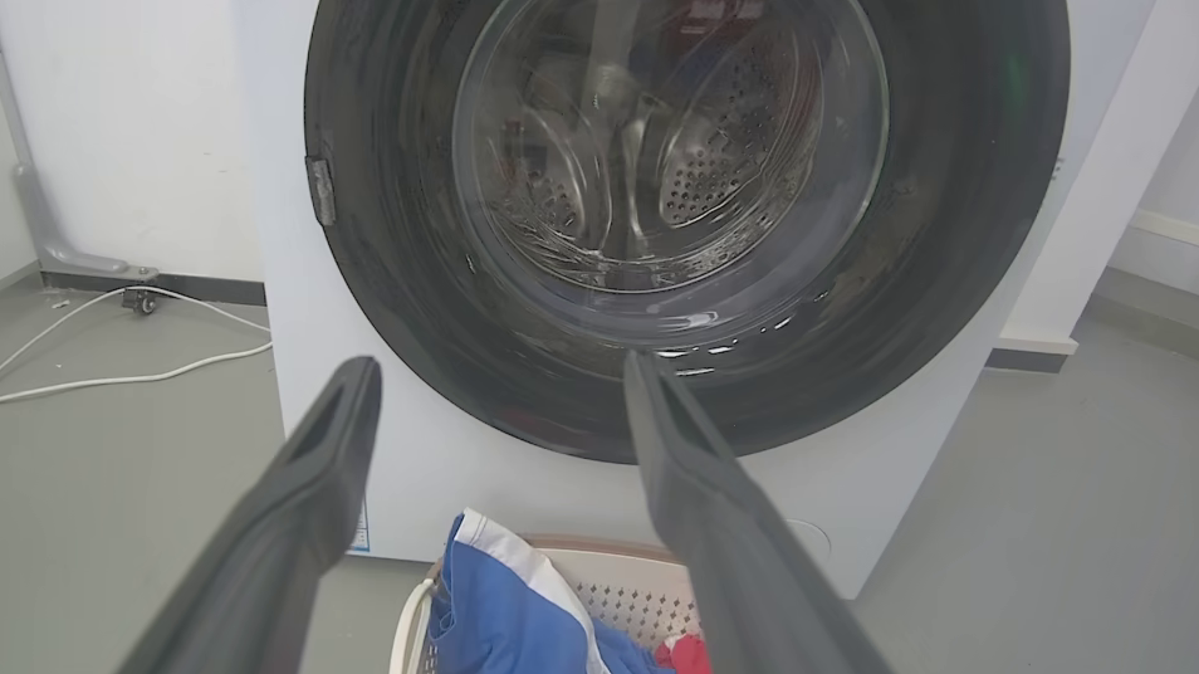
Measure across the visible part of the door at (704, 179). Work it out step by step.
True span ≈ 48.7 cm
Edges: (311, 179), (1050, 179)
Span in the image = 1050 - 311 = 739 px
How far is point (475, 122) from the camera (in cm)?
45.7
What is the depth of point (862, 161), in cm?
44.4
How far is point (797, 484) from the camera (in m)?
0.59
